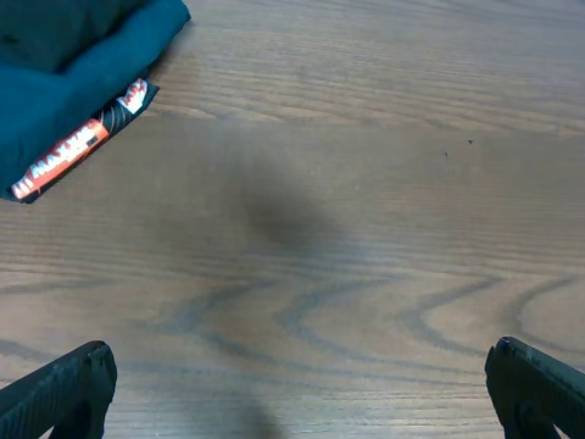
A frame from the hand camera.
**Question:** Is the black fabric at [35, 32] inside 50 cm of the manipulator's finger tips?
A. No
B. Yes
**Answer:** B

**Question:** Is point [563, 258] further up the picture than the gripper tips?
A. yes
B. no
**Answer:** A

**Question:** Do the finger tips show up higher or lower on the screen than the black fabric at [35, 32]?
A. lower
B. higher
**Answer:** A

